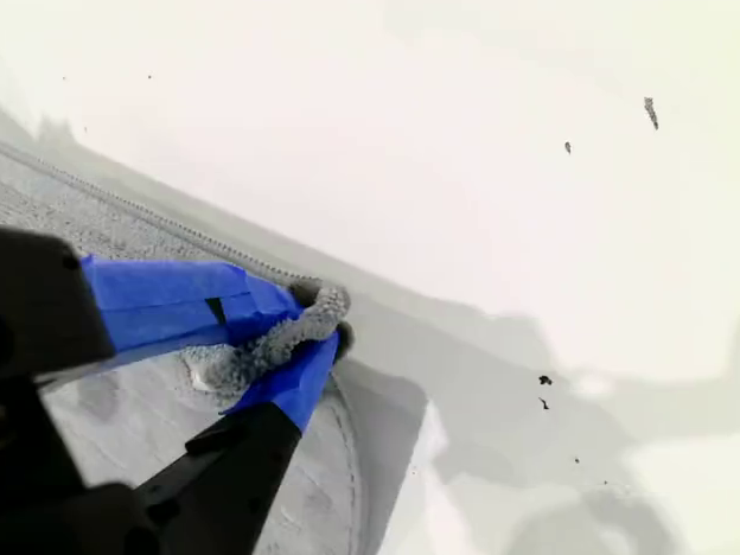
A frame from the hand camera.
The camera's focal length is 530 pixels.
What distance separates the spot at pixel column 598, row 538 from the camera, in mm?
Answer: about 186 mm
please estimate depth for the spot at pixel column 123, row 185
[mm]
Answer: about 265 mm
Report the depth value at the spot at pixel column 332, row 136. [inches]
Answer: about 7.9 in
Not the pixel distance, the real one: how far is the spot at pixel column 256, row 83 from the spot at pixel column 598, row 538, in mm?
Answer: about 210 mm
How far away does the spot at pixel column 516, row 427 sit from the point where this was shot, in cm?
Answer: about 19.1 cm
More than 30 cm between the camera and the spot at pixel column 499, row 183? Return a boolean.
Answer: false
